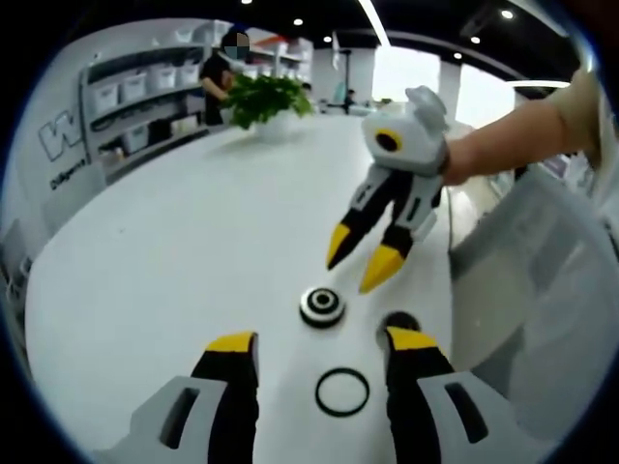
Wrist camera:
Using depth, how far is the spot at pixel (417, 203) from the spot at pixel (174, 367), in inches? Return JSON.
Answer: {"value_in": 11.2}
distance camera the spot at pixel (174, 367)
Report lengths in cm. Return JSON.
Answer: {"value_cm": 13.4}
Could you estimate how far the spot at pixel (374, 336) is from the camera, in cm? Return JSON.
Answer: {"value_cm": 17.7}
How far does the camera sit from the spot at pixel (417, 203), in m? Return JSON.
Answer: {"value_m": 0.173}
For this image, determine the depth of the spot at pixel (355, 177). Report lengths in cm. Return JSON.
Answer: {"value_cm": 45.9}
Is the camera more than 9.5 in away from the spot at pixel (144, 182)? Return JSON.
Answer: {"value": true}
